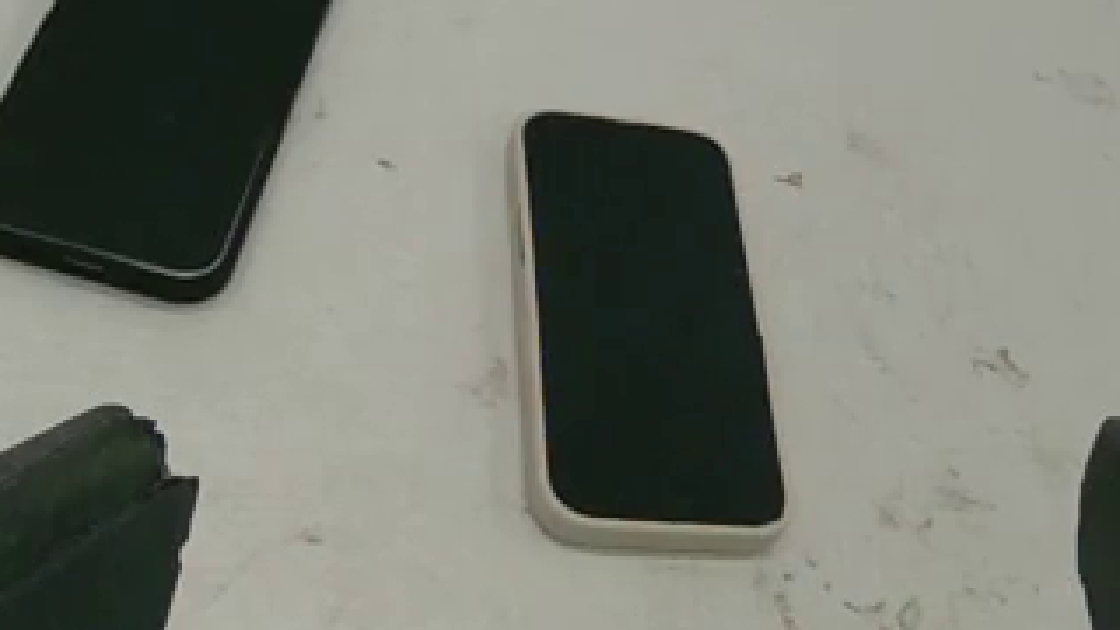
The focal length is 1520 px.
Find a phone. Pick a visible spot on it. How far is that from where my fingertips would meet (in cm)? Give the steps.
Where the fingertips would meet: pixel (615, 443), depth ≈ 14.9 cm
Phone: pixel (124, 155), depth ≈ 42.6 cm
Ahead = object depth - fingertip depth = 42.6 - 14.9 = 27.7 cm
Right of the fingertips ≈ -14.8 cm
Down from the fingertips ≈ -4.9 cm
Total distance = √(ahead² + right² + down²) = √(27.7² + (-14.8)² + (-4.9)²) = 31.8 cm
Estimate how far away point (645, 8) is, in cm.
54.9
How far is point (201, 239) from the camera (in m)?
0.42
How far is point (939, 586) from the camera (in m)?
0.44
